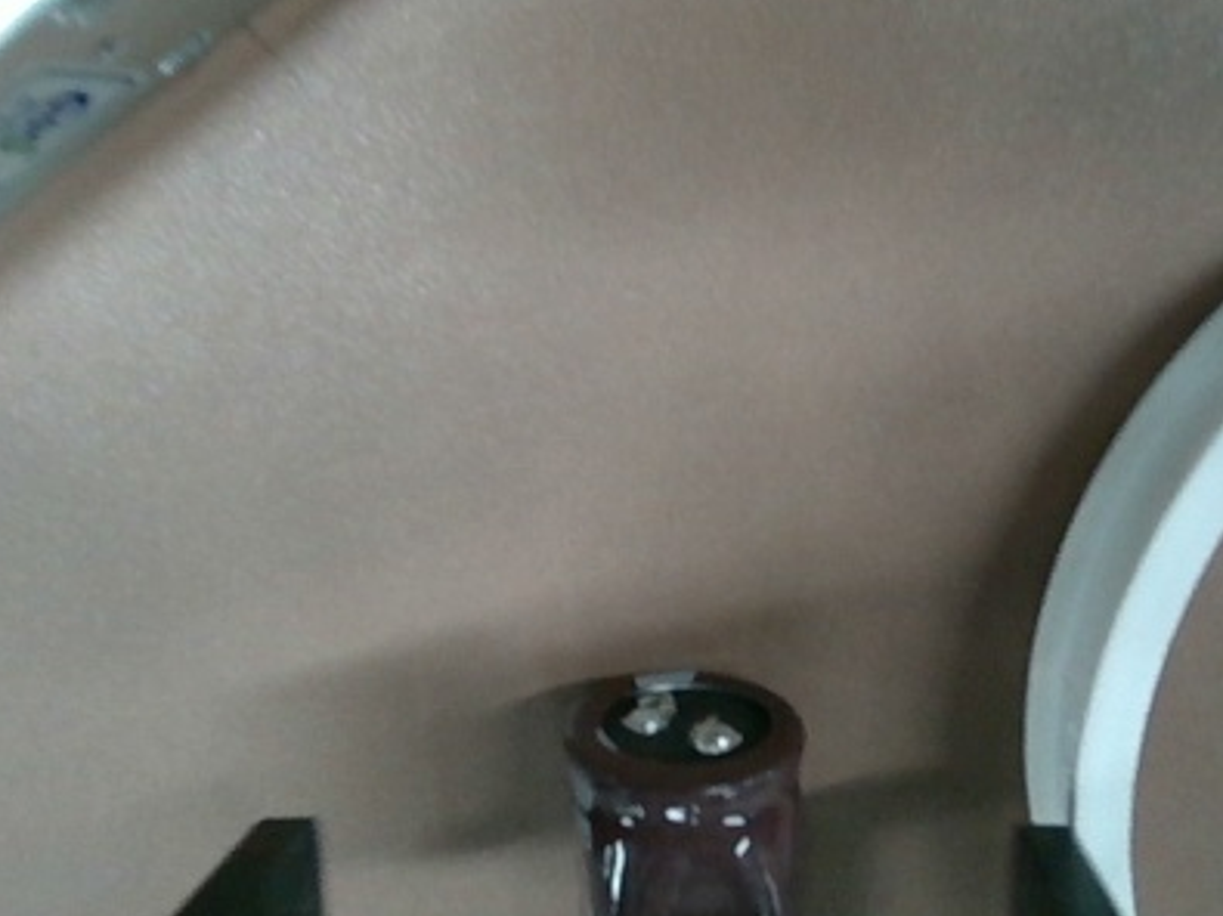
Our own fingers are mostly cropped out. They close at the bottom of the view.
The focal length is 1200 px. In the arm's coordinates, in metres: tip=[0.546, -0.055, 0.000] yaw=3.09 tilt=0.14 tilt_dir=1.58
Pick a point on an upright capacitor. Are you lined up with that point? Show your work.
Upright capacitor: pixel (685, 905)
Where the gripper would land: (665, 890)
Offset right in the picture ≈ 0.003 m
Offset up in the picture ≈ 0.010 m
Picture right, in the arm's axes = (cos(yaw), sin(yaw)) = (cos(3.09), sin(3.09)) = (-0.999, 0.052)
Picture up, in the arm's axes = (-sin(yaw), cos(yaw)) = (-0.052, -0.999)
Move = offset right × picture right + offset up × picture up = 0.003 × (-0.999, 0.052) + 0.010 × (-0.052, -0.999) = (-0.004, -0.010) m
Target = tip + move = (0.546, -0.055) + (-0.004, -0.010) = (0.542, -0.065) m
Length of the move = √((-0.004)² + (-0.010)²) = 0.011 m
Lined up (within 0.02 m)? 0.011 < 0.02, so yes
